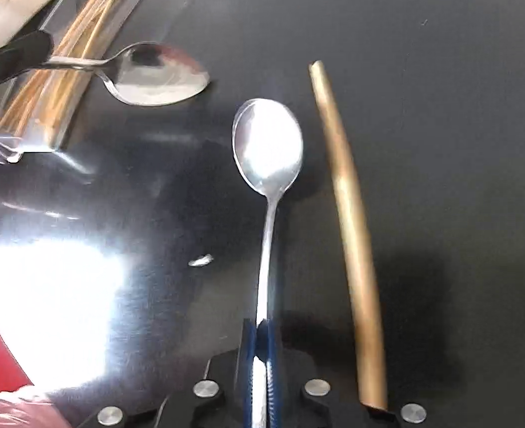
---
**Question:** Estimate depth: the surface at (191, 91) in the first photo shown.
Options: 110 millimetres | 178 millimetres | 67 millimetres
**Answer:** 178 millimetres

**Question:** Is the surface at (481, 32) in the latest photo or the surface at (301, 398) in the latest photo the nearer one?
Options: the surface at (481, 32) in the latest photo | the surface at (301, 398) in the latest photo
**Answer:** the surface at (301, 398) in the latest photo

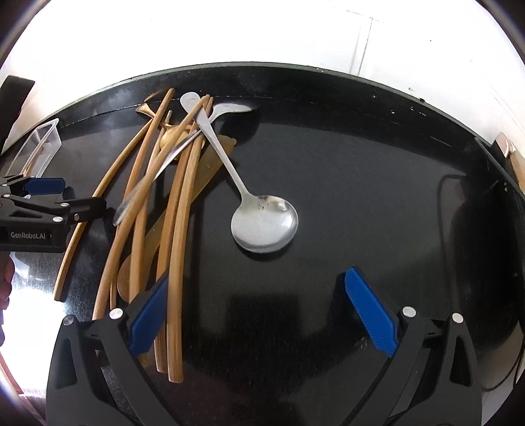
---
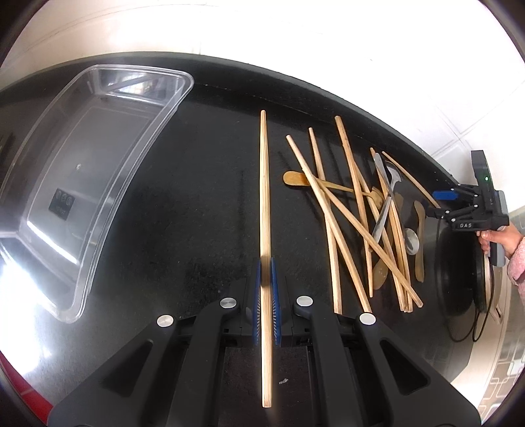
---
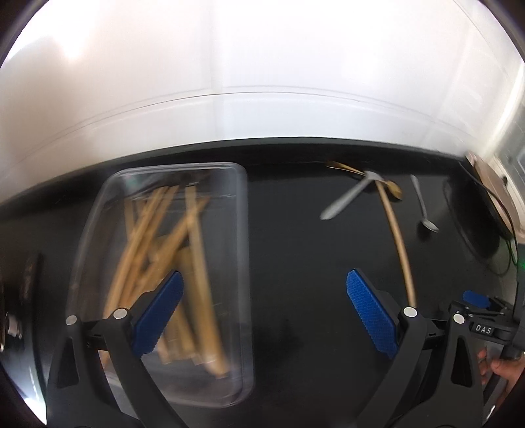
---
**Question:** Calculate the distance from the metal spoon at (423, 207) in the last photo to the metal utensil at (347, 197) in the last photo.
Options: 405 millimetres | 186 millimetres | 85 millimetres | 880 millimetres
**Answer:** 186 millimetres

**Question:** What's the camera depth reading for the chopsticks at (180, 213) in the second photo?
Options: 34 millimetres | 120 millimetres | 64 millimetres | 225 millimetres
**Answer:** 120 millimetres

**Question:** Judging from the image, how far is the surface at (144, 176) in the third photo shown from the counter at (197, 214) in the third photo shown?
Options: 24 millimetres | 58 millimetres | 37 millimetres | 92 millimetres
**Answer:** 58 millimetres

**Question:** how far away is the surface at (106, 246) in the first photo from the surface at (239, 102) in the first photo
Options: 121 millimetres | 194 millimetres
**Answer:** 121 millimetres

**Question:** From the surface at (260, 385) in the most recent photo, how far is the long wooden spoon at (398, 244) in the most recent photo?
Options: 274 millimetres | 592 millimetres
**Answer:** 274 millimetres

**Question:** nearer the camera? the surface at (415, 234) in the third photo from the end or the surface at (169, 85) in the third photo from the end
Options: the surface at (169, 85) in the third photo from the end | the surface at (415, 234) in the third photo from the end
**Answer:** the surface at (415, 234) in the third photo from the end

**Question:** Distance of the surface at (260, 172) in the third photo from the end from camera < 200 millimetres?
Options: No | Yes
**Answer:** Yes

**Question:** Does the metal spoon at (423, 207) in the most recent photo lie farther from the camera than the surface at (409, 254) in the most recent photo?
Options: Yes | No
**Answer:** Yes

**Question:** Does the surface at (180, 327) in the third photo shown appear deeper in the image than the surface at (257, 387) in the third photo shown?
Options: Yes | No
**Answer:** No

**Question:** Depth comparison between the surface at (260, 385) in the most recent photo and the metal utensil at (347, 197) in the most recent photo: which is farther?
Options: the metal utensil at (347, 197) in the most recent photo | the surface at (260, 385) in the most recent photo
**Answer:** the metal utensil at (347, 197) in the most recent photo

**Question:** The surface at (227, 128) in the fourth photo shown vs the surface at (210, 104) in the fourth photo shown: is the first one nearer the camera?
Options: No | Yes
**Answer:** No

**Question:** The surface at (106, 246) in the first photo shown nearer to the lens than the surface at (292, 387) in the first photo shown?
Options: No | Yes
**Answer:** No

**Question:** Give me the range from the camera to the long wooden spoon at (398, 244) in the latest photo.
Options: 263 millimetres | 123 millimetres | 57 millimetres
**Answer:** 263 millimetres

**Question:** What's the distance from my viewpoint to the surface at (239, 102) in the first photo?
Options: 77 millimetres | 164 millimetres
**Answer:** 164 millimetres

